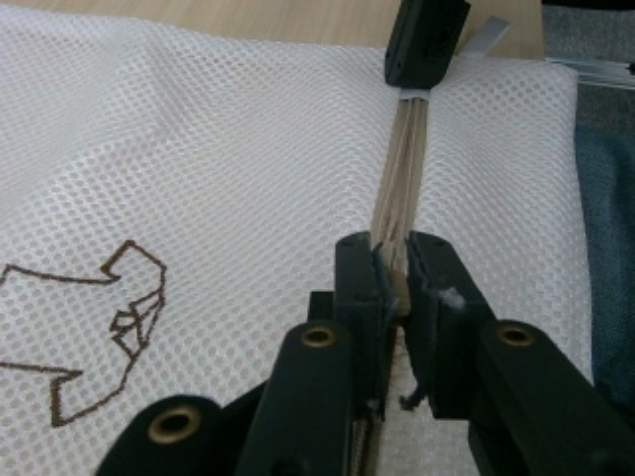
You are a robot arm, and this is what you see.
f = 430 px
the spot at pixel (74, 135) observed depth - 19.5 centimetres
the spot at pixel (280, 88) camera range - 20.4 centimetres
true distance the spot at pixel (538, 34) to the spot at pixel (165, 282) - 21.8 centimetres
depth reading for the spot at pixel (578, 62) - 112.3 centimetres
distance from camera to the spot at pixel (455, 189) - 16.2 centimetres
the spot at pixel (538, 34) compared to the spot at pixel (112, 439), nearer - The spot at pixel (112, 439)
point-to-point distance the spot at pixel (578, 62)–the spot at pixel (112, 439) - 137.3 centimetres
